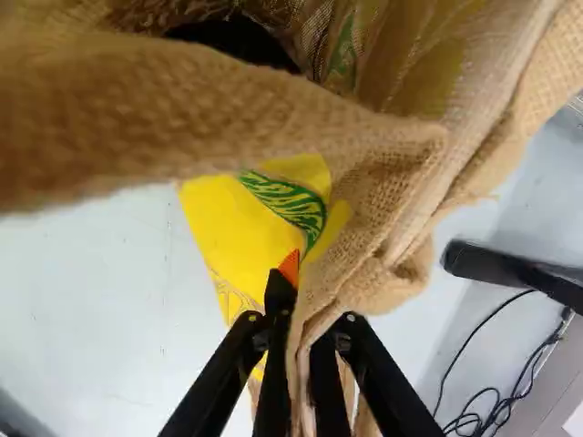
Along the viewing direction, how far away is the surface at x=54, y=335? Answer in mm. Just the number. 315
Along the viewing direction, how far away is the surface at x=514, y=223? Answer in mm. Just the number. 456
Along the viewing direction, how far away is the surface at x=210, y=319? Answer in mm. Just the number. 365
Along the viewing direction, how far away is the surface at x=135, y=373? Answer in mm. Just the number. 367
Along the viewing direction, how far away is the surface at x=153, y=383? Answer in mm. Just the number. 382
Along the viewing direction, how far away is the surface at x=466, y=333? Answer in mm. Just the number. 543
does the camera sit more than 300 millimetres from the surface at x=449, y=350 yep
